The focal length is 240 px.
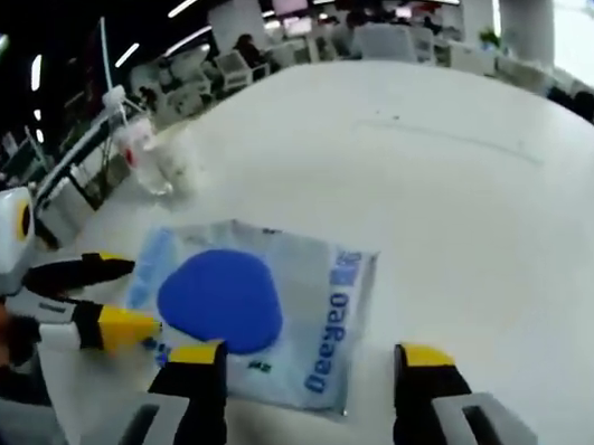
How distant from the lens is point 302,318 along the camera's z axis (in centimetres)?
13.2

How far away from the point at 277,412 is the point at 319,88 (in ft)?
1.87

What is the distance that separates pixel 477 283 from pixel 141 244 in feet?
1.10

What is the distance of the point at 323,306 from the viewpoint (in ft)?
0.42

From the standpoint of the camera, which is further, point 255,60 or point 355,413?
point 255,60

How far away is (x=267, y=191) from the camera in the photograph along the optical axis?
24.4cm

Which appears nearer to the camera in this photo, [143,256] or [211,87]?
[143,256]

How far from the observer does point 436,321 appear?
11.9 cm

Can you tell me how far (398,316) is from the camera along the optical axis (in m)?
0.13

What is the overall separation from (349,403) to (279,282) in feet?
0.29

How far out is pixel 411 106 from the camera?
33.6 centimetres

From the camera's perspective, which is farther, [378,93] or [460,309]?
[378,93]

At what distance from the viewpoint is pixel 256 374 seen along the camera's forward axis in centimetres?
11.6

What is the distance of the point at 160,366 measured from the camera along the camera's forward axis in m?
0.14

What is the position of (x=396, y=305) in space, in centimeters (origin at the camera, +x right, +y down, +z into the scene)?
(6.3, 5.2, 13.4)

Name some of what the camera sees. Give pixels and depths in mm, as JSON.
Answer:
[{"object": "packet", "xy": [313, 304], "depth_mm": 134}]

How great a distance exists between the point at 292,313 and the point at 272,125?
324mm

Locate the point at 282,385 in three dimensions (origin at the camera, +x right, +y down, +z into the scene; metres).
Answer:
(-0.009, 0.089, 0.108)
